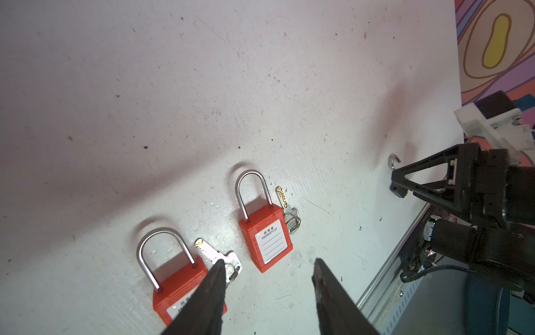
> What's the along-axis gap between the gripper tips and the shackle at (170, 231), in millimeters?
41
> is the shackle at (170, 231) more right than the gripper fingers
no
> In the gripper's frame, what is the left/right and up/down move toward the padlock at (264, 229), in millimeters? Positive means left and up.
+2, -36
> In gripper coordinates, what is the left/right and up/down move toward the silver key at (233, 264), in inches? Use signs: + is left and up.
+1.3, -2.7
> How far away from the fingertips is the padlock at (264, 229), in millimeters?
73
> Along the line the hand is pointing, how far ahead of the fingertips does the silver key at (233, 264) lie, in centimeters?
5.6
